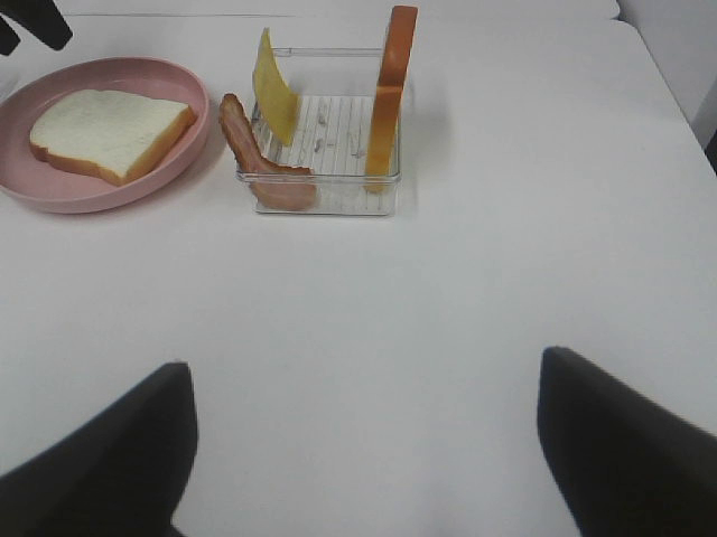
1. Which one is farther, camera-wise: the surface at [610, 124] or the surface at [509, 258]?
the surface at [610, 124]
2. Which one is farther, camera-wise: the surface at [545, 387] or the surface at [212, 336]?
the surface at [212, 336]
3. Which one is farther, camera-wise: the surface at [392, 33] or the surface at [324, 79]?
the surface at [324, 79]
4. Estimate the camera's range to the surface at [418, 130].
54.7 cm
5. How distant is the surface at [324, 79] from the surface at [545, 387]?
50.8 cm
